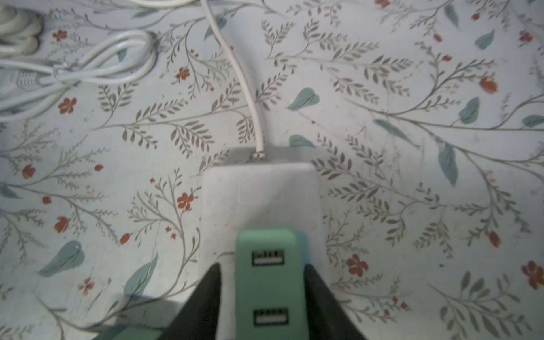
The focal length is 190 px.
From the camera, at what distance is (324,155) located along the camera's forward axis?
16.2 centimetres

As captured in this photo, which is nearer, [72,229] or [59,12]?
[72,229]

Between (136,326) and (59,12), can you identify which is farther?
(59,12)

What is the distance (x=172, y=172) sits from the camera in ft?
0.52

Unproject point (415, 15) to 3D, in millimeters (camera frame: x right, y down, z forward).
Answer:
(161, -147, 199)

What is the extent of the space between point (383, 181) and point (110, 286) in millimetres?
221

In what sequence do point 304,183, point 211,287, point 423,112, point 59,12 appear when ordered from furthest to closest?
1. point 59,12
2. point 423,112
3. point 304,183
4. point 211,287

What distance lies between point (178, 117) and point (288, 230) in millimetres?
144

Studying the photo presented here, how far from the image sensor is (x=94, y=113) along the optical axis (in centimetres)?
17.3

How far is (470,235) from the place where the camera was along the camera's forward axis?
14.5 centimetres

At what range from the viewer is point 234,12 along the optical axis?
0.663 ft

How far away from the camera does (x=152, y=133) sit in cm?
16.8

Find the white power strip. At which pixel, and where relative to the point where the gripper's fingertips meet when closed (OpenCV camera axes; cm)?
(258,191), offset (-0.1, -3.5, 3.0)

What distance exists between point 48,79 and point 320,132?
0.24 metres

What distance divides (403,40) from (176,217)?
265 millimetres

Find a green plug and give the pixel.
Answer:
(269, 294)

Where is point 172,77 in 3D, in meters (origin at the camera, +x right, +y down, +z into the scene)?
(-0.085, -0.078, 0.182)

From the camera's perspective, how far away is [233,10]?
202 millimetres

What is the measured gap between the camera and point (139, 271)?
14.1cm
